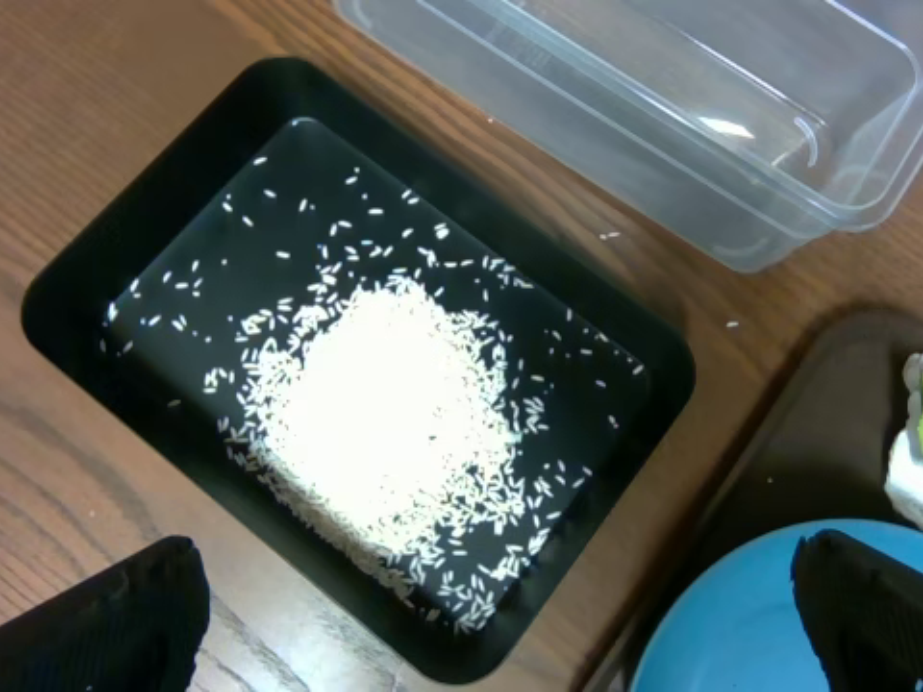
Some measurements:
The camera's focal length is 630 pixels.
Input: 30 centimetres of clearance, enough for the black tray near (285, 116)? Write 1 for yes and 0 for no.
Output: 1
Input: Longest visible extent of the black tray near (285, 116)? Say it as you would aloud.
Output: twenty-eight centimetres
